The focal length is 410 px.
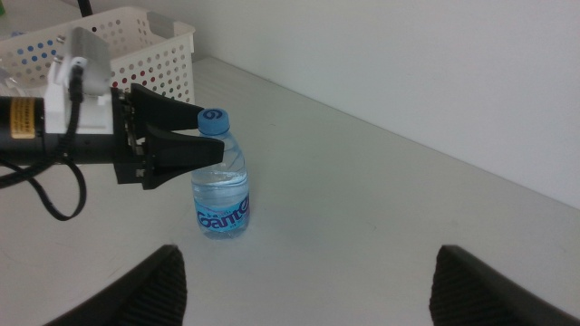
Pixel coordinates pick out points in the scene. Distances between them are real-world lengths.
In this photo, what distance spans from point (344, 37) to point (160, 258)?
2.048 feet

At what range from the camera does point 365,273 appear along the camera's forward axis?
475 millimetres

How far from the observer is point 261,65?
2.712 feet

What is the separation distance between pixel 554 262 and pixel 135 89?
1.686 feet

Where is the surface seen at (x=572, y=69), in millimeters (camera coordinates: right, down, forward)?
(346, -115, 491)

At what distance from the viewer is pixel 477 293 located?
93 mm

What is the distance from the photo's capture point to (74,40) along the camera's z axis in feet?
0.982

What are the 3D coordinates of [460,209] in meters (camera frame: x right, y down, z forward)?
(0.243, 0.061, 0.565)

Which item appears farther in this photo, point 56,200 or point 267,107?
point 267,107

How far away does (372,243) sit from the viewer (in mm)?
511

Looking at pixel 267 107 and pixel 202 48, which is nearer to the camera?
pixel 267 107

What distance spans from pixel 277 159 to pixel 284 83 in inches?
9.01

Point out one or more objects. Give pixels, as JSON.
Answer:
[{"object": "dustbin", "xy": [146, 41]}]

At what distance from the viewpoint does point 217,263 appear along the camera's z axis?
47.9 centimetres

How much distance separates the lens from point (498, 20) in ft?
1.687

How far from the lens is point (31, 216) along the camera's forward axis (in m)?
0.527

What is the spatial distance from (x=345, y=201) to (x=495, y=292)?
486 mm

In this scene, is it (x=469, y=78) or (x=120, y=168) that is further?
(x=469, y=78)
